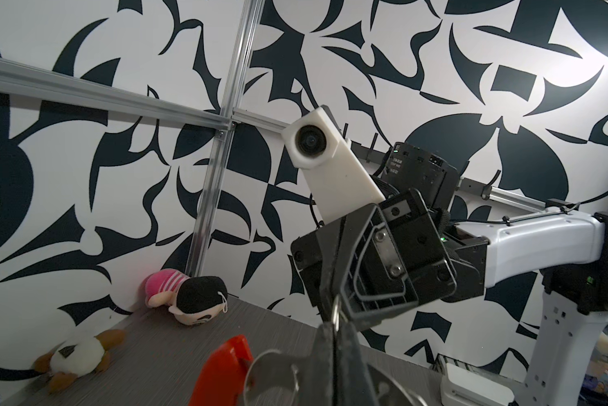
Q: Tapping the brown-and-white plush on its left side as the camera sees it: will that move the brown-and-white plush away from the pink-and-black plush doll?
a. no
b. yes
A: a.
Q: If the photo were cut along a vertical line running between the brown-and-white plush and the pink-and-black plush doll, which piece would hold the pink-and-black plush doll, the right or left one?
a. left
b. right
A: b.
